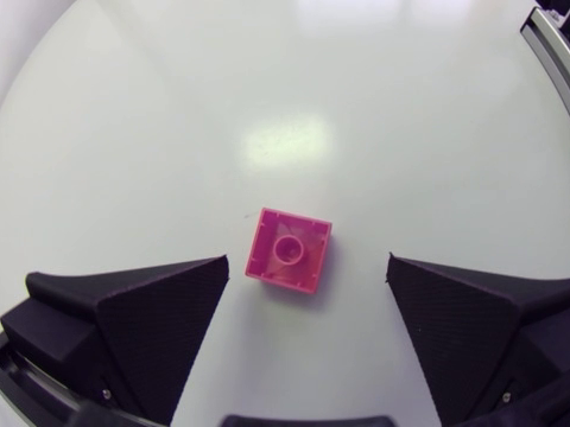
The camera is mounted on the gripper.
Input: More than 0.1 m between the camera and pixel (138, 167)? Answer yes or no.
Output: Yes
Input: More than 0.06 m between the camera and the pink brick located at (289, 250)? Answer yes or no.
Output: Yes
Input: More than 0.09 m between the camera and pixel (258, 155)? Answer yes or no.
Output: Yes
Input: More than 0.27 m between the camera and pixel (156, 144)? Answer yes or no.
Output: No
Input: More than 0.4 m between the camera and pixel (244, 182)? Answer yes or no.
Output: No
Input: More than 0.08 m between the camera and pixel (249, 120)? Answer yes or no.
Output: Yes
